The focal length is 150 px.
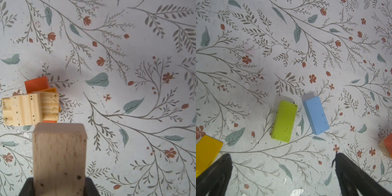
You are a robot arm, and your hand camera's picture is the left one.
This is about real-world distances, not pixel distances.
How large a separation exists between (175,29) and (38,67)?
0.196 meters

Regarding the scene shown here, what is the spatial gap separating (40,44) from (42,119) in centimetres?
11.0

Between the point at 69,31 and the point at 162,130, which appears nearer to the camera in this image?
the point at 69,31

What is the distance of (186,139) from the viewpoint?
25.7 cm

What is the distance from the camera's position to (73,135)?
0.074 meters

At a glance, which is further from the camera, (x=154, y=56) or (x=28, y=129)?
(x=154, y=56)

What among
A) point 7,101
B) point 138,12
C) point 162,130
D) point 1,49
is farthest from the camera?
point 162,130

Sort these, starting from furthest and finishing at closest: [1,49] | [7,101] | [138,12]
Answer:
1. [138,12]
2. [1,49]
3. [7,101]

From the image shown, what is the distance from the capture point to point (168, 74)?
24.2 centimetres

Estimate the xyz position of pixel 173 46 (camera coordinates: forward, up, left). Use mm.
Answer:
(239, 66, -99)

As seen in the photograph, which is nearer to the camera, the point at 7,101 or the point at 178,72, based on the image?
the point at 7,101

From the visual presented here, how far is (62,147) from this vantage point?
73mm

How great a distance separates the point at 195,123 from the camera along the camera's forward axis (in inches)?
10.11

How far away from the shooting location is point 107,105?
0.227 meters

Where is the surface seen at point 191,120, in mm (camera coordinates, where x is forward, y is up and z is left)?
(255, -32, -130)

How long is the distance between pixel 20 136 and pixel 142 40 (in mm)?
223

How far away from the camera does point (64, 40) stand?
0.206m

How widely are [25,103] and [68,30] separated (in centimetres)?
12.4

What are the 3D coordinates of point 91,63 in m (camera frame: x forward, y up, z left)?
(0.217, 0.046, 0.012)

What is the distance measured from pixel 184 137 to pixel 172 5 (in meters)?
0.175

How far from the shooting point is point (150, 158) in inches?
9.79

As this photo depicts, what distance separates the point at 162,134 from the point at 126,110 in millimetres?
64

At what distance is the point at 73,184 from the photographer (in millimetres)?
78
